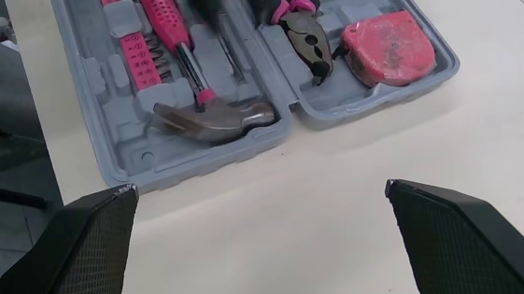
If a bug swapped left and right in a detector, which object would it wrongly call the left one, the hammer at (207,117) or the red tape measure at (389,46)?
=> The red tape measure
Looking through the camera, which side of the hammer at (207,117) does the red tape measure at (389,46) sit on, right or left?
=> Right
